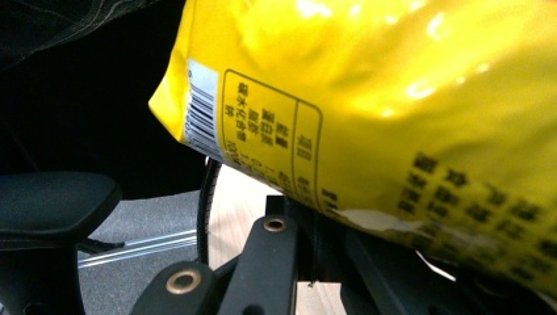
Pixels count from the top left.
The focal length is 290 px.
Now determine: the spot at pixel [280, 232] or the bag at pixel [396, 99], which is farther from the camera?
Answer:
spot at pixel [280, 232]
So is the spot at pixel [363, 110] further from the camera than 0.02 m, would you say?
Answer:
yes
